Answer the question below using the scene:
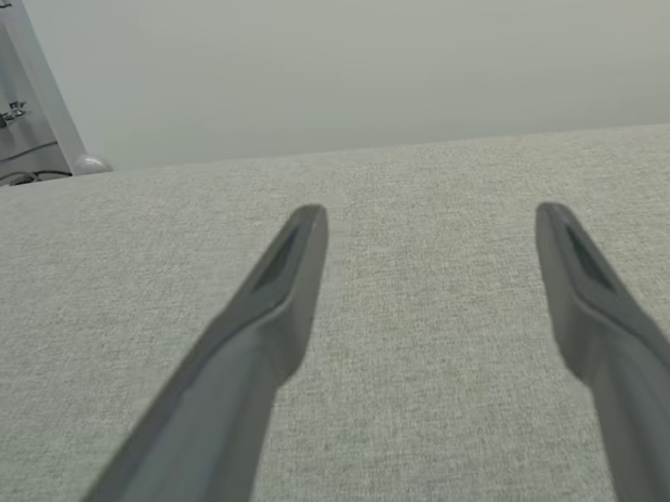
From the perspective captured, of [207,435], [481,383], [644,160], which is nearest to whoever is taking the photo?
[207,435]

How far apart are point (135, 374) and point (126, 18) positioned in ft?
1.46

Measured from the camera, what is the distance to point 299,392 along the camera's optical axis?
0.21m

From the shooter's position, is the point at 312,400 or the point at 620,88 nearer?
the point at 312,400

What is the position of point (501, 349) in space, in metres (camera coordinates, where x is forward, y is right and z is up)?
(0.205, 0.065, -0.039)

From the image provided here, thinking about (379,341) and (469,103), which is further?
(469,103)

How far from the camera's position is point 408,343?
215 mm

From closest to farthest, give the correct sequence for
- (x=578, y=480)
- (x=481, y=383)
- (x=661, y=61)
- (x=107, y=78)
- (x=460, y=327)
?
1. (x=578, y=480)
2. (x=481, y=383)
3. (x=460, y=327)
4. (x=661, y=61)
5. (x=107, y=78)

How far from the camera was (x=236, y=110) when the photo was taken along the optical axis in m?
0.60

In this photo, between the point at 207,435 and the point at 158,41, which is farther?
the point at 158,41

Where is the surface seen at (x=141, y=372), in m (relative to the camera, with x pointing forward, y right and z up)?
(0.229, -0.076, -0.047)

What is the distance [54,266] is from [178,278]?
0.246 ft

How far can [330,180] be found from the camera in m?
0.33

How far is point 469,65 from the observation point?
528 millimetres

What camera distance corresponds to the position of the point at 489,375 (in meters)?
0.20

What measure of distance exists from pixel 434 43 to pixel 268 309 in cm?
50.2

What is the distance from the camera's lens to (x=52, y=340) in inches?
9.92

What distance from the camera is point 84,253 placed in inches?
11.91

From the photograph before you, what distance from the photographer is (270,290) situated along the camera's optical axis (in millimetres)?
85

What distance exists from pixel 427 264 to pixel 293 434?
9.7 centimetres

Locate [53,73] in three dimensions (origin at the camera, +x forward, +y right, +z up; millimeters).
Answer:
(595, -304, 195)

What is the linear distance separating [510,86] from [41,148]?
1.17 meters

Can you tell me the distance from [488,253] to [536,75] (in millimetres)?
365
